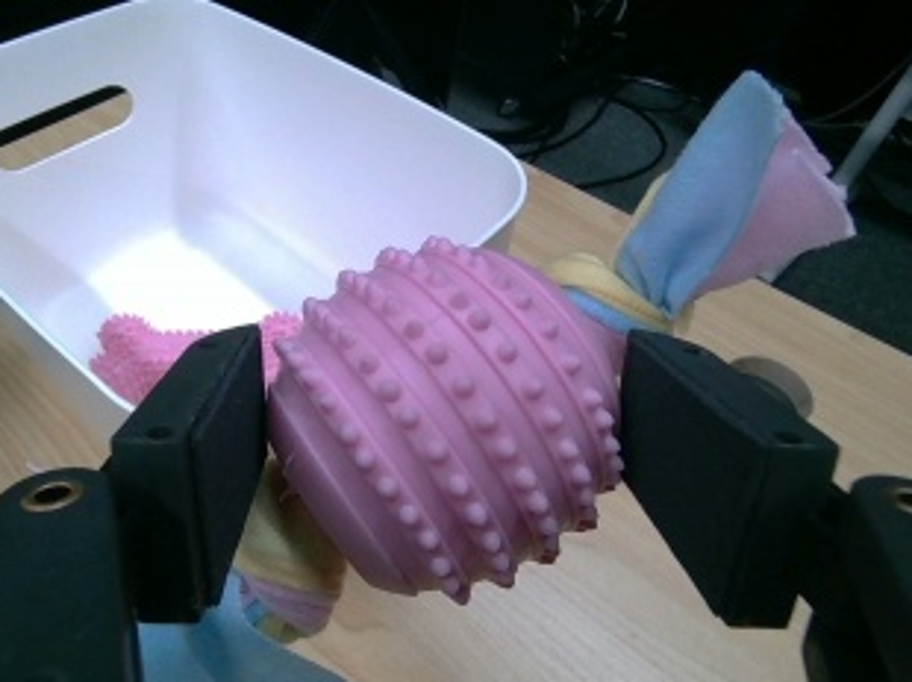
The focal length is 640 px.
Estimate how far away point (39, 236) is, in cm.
37.0
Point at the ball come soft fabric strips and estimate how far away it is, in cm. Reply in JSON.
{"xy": [731, 192], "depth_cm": 9.2}
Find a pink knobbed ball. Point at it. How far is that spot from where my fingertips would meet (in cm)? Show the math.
Where the fingertips would meet: pixel (440, 389), depth ≈ 11.2 cm
Pink knobbed ball: pixel (448, 413), depth ≈ 8.4 cm
Forward = object depth − fingertip depth = 8.4 − 11.2 = -2.8 cm
Right of the fingertips ≈ -0.1 cm
Down from the fingertips ≈ 0.1 cm
Straight-line distance = √(forward² + right² + down²) = √((-2.8)² + (-0.1)² + 0.1²) = 2.8 cm
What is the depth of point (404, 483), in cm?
8.4
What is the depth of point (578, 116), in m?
1.76
